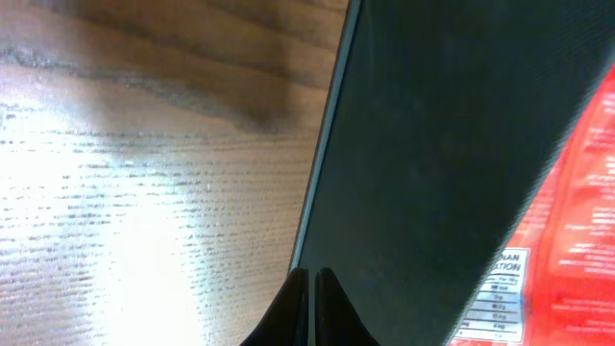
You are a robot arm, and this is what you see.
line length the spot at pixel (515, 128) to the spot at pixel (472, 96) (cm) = 1.3
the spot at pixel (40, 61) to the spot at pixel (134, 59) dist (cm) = 2.2
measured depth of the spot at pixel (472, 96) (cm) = 7.5
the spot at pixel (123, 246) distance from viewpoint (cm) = 11.8
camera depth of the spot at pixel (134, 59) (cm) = 9.1
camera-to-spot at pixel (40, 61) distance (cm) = 8.2
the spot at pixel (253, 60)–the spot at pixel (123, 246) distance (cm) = 8.5
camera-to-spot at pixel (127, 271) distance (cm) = 12.3
